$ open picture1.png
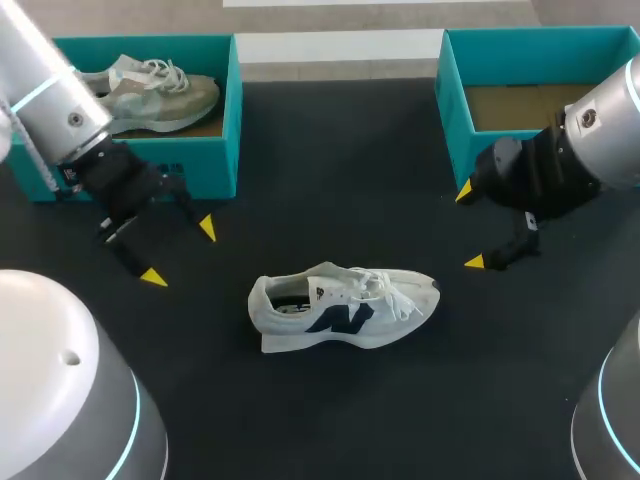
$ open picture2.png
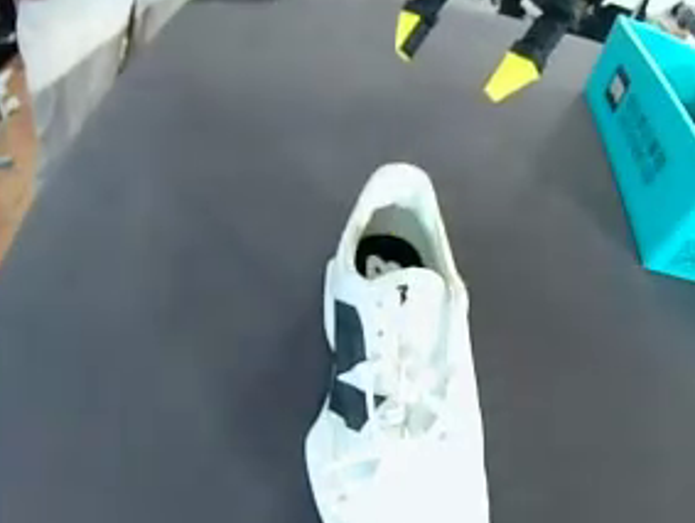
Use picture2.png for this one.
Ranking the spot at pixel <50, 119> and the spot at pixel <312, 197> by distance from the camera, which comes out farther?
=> The spot at pixel <50, 119>
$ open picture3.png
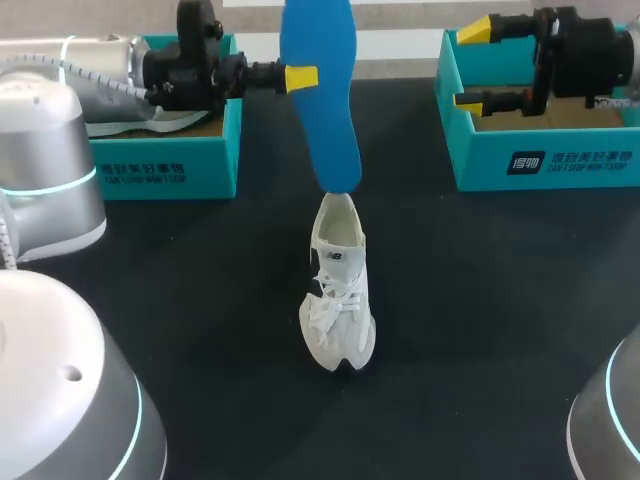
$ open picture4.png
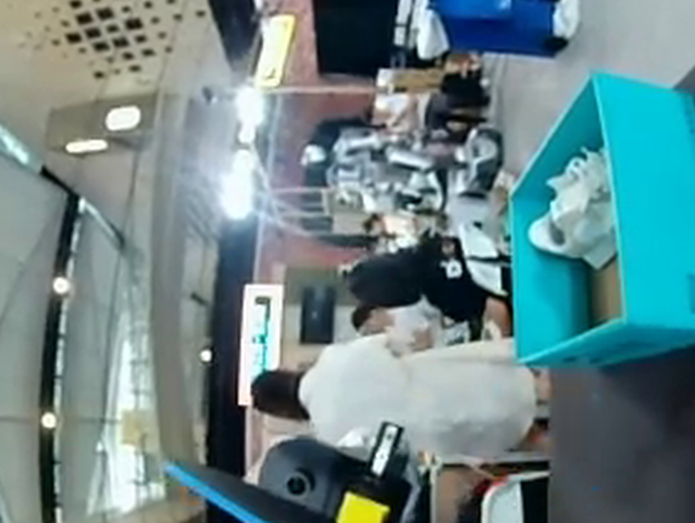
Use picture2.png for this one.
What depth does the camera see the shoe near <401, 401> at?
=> 11.0 inches
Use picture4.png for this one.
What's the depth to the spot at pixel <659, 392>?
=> 22.1 inches
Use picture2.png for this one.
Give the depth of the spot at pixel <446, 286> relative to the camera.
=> 12.5 inches
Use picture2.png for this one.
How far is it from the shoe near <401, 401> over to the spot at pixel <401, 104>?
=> 16.9 inches
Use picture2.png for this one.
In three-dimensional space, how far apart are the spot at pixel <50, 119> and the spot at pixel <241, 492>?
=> 35.1 inches
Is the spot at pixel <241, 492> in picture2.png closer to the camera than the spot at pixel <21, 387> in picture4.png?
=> Yep
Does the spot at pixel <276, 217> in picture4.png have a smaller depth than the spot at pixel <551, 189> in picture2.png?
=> Nope
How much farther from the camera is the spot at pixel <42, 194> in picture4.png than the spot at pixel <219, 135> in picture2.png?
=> 197.8 inches
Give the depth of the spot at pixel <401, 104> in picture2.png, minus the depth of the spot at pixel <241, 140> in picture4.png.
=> -253.0 inches
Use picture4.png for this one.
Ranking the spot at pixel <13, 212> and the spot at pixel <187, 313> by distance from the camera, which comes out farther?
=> The spot at pixel <187, 313>
